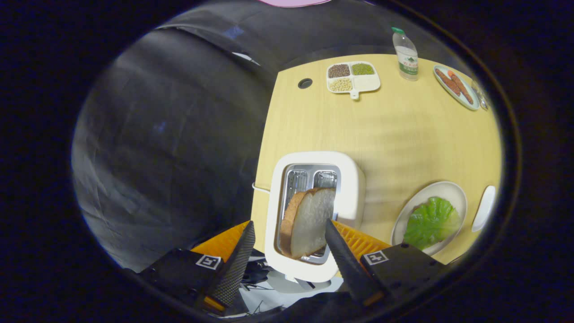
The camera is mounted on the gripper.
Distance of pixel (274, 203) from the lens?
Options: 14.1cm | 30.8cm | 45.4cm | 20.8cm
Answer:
20.8cm
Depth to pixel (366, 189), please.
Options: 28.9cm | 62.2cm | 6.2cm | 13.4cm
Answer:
28.9cm
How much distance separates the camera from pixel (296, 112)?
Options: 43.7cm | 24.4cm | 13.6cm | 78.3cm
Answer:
43.7cm
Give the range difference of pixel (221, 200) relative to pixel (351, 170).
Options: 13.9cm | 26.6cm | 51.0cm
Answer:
51.0cm
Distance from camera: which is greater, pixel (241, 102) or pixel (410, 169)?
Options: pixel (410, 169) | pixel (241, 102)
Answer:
pixel (241, 102)
